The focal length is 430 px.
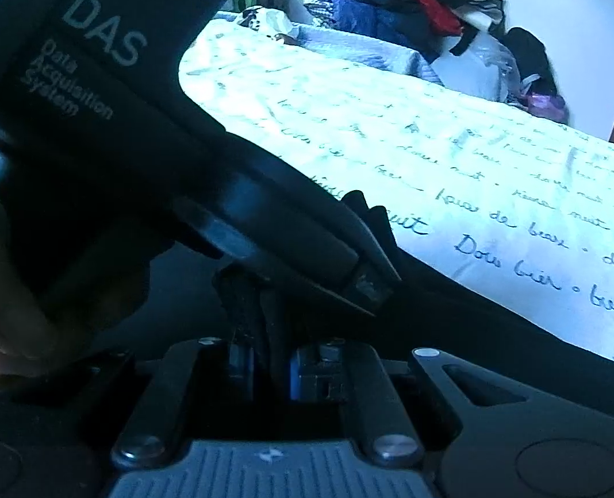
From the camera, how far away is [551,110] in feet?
5.864

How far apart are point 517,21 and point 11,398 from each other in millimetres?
2514

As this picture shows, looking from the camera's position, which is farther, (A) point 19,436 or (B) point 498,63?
(B) point 498,63

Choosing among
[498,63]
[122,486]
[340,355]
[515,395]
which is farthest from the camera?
[498,63]

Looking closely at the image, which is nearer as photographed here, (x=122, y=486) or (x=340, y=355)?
(x=122, y=486)

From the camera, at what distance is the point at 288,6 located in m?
2.646

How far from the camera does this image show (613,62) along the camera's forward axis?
1647mm

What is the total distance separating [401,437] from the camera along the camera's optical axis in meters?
0.059

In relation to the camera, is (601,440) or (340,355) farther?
(340,355)

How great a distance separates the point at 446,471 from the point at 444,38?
2.124 meters

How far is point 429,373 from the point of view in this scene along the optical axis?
0.079 meters

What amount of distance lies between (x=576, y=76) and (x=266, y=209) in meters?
2.424

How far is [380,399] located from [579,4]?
97.33 inches

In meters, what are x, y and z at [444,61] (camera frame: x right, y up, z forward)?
(0.658, 0.864, 1.789)

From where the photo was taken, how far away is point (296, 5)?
261.7cm

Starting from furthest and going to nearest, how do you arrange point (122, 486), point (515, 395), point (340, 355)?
1. point (340, 355)
2. point (515, 395)
3. point (122, 486)

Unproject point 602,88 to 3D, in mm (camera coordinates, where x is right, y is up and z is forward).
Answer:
(1587, 811, 1748)

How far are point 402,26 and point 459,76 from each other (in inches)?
13.65

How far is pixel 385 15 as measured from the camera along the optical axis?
5.430 ft

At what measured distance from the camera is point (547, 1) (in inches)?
67.92

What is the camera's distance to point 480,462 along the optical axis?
0.052 meters

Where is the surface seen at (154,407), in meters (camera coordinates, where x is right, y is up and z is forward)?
(-0.025, -0.027, 0.065)

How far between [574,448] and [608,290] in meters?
0.254
